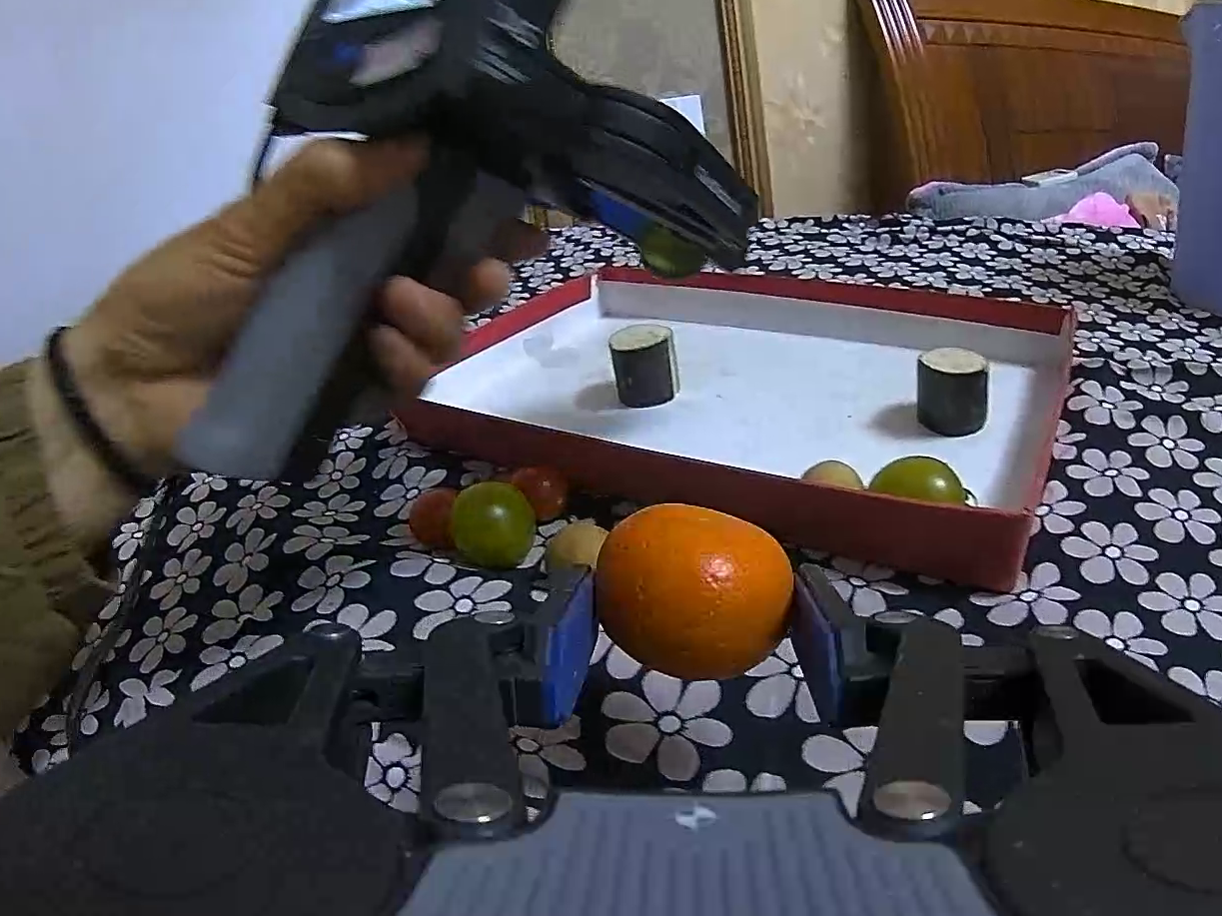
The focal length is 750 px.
(1) Any idea how wide the orange located at (691, 587) is, in centimeters?
Solution: I'd say 3.5 centimetres.
(2) the orange located at (691, 587) vs the green tomato located at (492, 515), which is further away
Solution: Probably the green tomato.
(3) How far from the camera would you say the small yellow fruit located at (836, 475) is, in centimeters?
Solution: Looks like 26.1 centimetres.
(4) I'm curious how wide the green tomato located at (492, 515) is. Measure in centimeters.
Solution: 3.3 centimetres, roughly.
